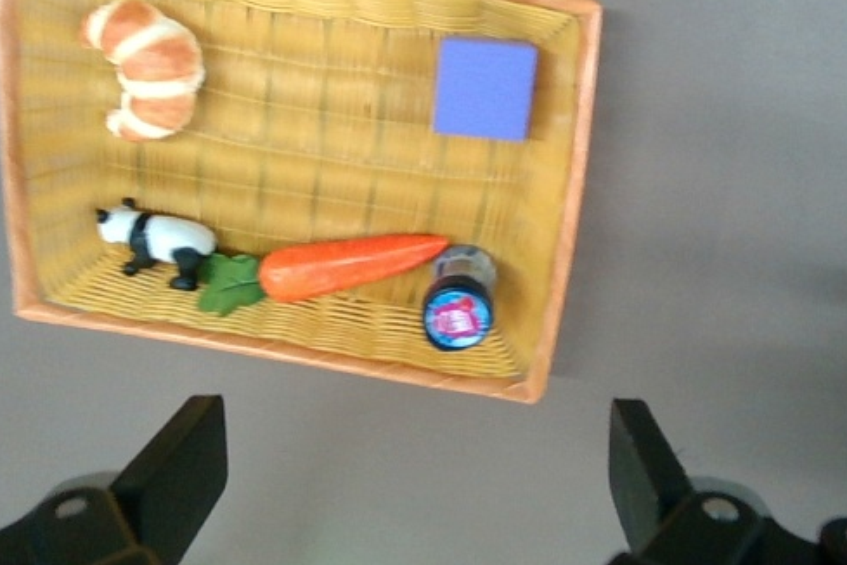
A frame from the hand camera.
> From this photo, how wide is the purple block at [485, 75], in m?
0.062 meters wide.
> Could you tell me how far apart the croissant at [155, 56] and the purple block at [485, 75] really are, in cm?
Best guess: 22.5 centimeters.
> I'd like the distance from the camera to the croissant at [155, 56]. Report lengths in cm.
45.2 centimeters or so.
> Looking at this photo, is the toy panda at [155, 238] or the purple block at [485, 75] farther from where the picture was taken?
Farther: the toy panda
